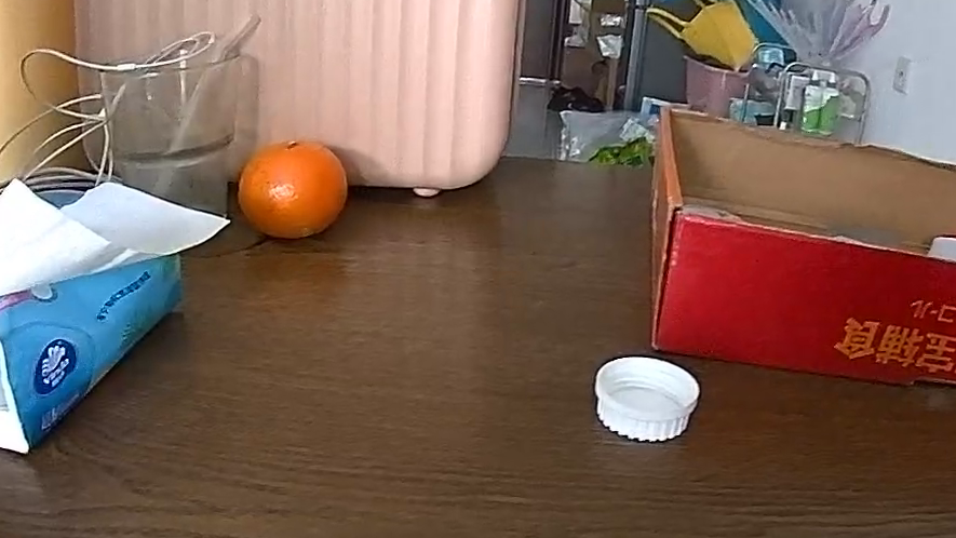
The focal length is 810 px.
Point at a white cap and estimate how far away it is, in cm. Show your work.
Pixel: (649, 397)
Opposite edges: (596, 399), (697, 399)
Apparent size = 697 - 596 = 101 px
Actual size ~ 4.0 cm
Depth = focal length * actual size / apparent size = 810 * 4.0 / 101 = 32.1 cm
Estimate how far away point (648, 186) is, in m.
0.587
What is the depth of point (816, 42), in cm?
233.8
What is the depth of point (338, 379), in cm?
33.3
